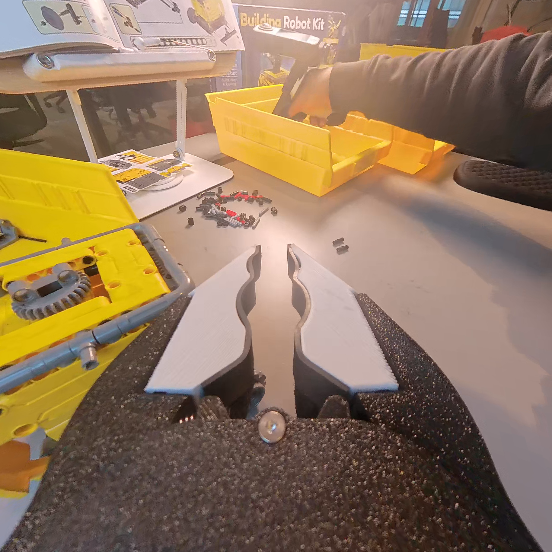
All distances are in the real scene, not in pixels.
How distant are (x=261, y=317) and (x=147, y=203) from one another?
26.1cm

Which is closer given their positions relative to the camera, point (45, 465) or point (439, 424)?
point (439, 424)

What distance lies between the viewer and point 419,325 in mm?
234

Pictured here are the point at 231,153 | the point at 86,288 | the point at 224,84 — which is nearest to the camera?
the point at 86,288

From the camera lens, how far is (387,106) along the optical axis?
1.173 feet

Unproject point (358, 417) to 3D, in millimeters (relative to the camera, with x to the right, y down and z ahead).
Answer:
(21, 36, 62)

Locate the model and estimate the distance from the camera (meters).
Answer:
(68, 284), 0.116 meters

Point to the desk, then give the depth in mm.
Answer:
(397, 281), 274 mm

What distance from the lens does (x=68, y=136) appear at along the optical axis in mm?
2255

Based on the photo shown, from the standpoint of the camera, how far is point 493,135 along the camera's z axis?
0.981 feet

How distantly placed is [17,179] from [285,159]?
0.33m

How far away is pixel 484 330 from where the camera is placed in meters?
0.23

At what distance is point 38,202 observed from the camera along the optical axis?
0.856 feet

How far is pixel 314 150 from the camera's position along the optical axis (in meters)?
0.35

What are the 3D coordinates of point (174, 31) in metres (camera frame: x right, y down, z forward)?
(-0.125, -0.303, 0.298)

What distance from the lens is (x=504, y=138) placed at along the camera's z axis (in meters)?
0.29

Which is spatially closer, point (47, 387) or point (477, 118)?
point (47, 387)

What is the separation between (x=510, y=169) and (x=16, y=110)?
241.4 cm

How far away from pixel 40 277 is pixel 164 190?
0.987 ft
